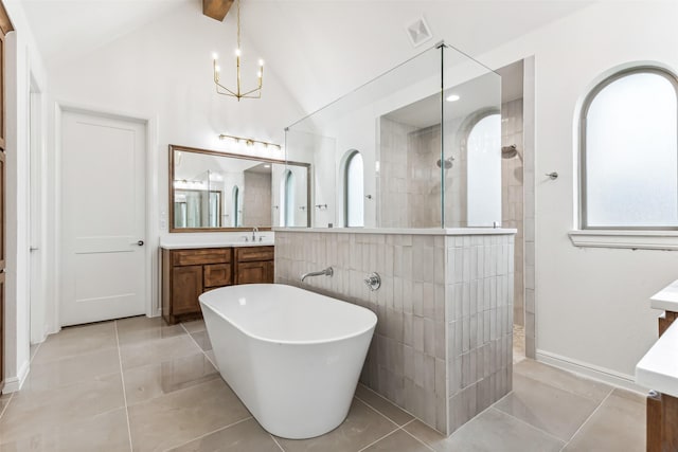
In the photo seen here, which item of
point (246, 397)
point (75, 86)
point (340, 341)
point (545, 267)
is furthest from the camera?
point (75, 86)

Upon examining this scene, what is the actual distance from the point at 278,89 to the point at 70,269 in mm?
3133

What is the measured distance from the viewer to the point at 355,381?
1.63 meters

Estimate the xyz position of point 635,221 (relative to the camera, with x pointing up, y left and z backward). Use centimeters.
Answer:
(3, -182, -201)

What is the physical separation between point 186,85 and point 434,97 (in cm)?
289

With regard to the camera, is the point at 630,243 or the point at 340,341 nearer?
the point at 340,341

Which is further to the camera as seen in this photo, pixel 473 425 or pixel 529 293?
pixel 529 293

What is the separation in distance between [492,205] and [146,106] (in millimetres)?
3502

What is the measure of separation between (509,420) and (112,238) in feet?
12.3

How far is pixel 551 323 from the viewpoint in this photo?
2.27 metres

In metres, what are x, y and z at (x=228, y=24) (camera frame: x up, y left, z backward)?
(2.46, 1.35, -4.00)

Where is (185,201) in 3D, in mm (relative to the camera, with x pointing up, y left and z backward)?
(276, 1736, -3709)

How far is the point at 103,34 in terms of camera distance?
119 inches

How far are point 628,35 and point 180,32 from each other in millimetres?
4035

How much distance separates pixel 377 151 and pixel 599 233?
1.85 m

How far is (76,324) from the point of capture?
3.21m

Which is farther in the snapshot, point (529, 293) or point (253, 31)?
point (253, 31)

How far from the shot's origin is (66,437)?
152 centimetres

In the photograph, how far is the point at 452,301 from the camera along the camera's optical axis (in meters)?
1.58

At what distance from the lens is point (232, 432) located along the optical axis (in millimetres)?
1565

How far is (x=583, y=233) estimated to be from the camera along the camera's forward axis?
2082 millimetres

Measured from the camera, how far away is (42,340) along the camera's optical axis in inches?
110

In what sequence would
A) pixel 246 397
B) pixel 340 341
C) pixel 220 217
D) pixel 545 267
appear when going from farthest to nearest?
pixel 220 217 > pixel 545 267 > pixel 246 397 > pixel 340 341
